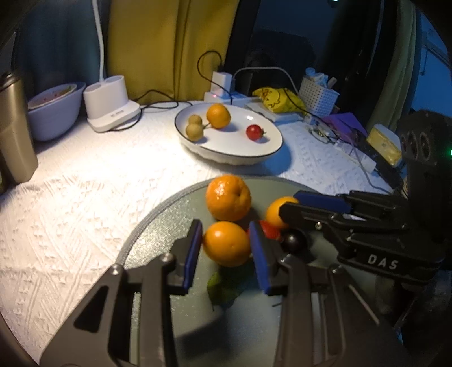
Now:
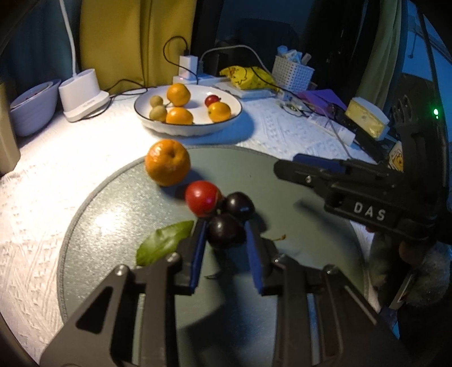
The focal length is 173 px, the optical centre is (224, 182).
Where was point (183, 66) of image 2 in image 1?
[217, 82]
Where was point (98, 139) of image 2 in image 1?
[135, 158]
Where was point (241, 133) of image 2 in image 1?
[282, 163]
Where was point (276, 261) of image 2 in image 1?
on the gripper
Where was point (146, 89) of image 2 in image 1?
[177, 102]
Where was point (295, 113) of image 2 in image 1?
[322, 139]
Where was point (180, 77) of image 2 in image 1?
[213, 94]
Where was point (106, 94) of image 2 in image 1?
[137, 105]
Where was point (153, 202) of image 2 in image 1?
hidden
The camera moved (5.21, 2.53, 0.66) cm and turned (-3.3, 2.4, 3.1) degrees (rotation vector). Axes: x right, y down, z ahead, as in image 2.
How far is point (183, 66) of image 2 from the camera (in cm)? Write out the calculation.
In image 1: (217, 82)
Lens distortion: too large to triangulate
Depth ≈ 33.6 cm
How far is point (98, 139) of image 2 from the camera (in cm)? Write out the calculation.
In image 1: (135, 158)
Lens distortion: too large to triangulate
Depth ≈ 19.9 cm
